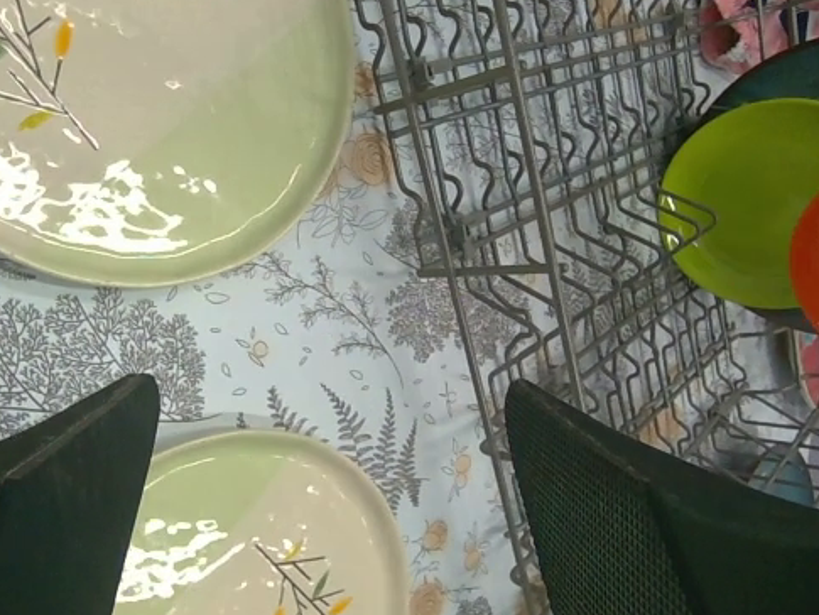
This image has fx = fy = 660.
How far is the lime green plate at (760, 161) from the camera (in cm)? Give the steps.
Physical size ≈ 14.6 cm
Edges: (702, 286), (812, 100)
Apparent size = √((812 − 702)² + (286 − 100)²) = 216 px
Distance = focal length × physical size ÷ apparent size = 660 × 14.6 ÷ 216 = 44.6 cm
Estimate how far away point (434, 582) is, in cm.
37.7
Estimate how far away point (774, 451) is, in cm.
61.9
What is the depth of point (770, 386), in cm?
66.0
